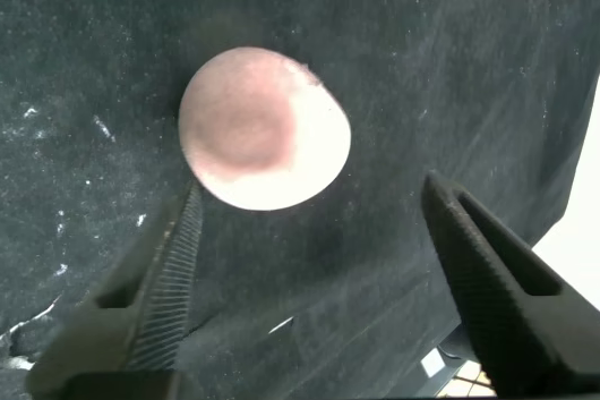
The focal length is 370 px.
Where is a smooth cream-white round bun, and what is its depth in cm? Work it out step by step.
Pixel: (264, 130)
Edges: (205, 63), (311, 196)
Span in pixels = √((311 − 205)² + (196 − 63)²) = 170 px
True span ≈ 6.3 cm
Depth = focal length × true span / span in pixels = 370 × 6.3 / 170 = 13.7 cm
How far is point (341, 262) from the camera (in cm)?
24.9
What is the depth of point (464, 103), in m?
0.276
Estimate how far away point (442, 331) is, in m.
0.387
